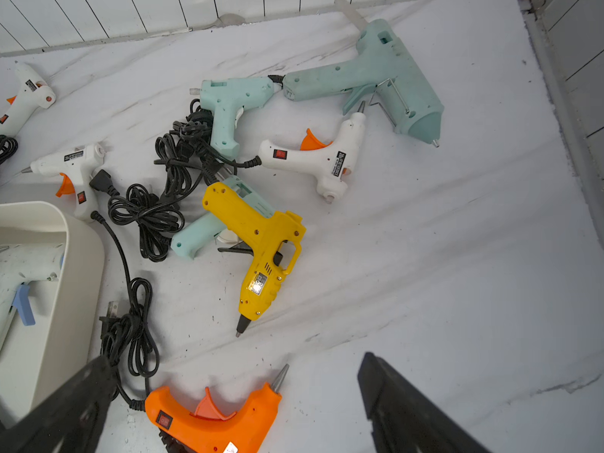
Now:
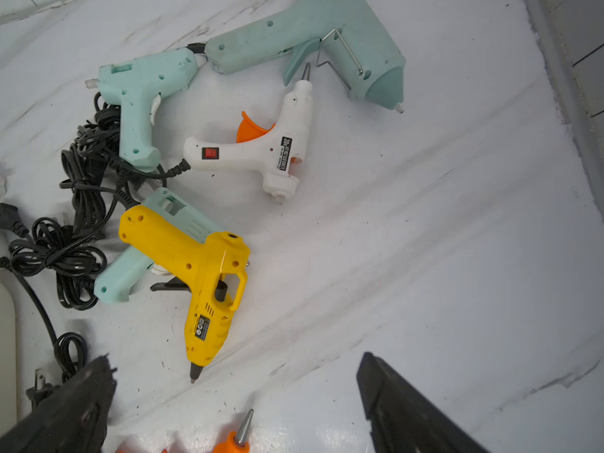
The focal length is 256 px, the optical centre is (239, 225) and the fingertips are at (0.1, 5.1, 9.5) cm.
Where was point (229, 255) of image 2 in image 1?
[292, 226]
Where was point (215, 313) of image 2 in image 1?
[272, 272]
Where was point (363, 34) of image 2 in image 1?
[411, 84]
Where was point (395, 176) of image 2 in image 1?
[427, 197]
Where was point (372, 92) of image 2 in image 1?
[414, 128]
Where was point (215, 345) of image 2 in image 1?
[266, 302]
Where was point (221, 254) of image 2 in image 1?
[286, 224]
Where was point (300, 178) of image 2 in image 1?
[348, 185]
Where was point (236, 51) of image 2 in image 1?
[308, 84]
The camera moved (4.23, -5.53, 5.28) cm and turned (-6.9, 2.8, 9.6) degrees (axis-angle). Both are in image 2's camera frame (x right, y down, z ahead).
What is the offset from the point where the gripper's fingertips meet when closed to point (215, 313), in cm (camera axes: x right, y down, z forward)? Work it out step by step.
In image 1: (272, 272)
Lens distortion: small
With the camera's turn undone = (272, 272) rotated by (6.9, -2.8, -9.6) degrees = (264, 236)
Disparity in y = 236 − 313 = -77 px
Pixels from centre = 236 − 225 = 11 px
Depth = (focal length × move down − pixels from centre × move ahead) / disparity = (256 × (-5.53) − 11 × 5.28) / (-77) = (-1415.68 − 58.08) / (-77) = -1473.76 / (-77) = 19.1 cm
Right of the camera ≈ -1.7 cm
Down from the camera ≈ 6.2 cm
From the fingertips = (right, down, depth) − fingertips = (-1.7, 6.2, 19.1) − (0.1, 5.1, 9.5) = (-1.8, 1.1, 9.6) cm
Would the fingertips close on that exact spot? no
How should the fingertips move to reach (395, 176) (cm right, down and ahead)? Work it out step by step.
In image 1: (427, 197)
Lens distortion: small
With the camera's turn undone = (427, 197) rotated by (6.9, -2.8, -9.6) degrees = (404, 137)
Disparity in y = 137 − 176 = -39 px
Pixels from centre = 137 − 225 = -88 px
Depth = (focal length × move down − pixels from centre × move ahead) / disparity = (256 × (-5.53) − (-88) × 5.28) / (-39) = (-1415.68 − (-464.64)) / (-39) = -951.04 / (-39) = 24.4 cm
Right of the camera ≈ 14.9 cm
Down from the camera ≈ -4.3 cm
From the fingertips = (right, down, depth) − fingertips = (14.9, -4.3, 24.4) − (0.1, 5.1, 9.5) = (14.8, -9.4, 14.9) cm
Would the fingertips close on that exact spot? no
